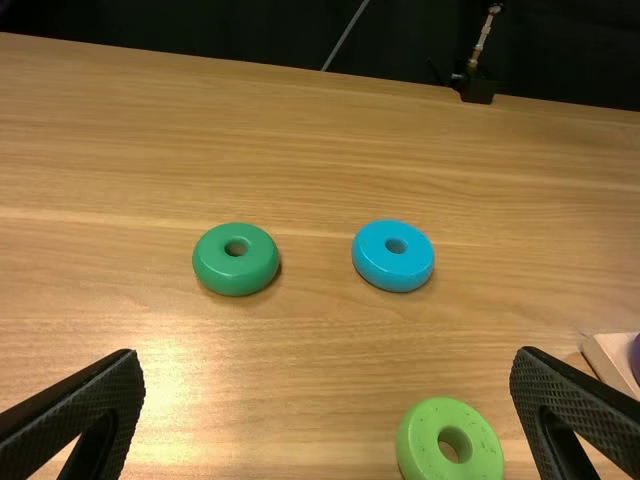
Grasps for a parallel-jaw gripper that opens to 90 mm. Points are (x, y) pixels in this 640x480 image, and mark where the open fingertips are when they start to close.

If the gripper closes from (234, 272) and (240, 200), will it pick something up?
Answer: No

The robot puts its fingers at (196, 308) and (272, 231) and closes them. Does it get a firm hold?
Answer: Yes

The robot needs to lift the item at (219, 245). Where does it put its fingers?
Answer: [[177, 266], [292, 263]]

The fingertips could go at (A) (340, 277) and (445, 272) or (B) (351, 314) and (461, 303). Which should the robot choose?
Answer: A

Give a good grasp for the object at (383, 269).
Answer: [[340, 242], [443, 280]]

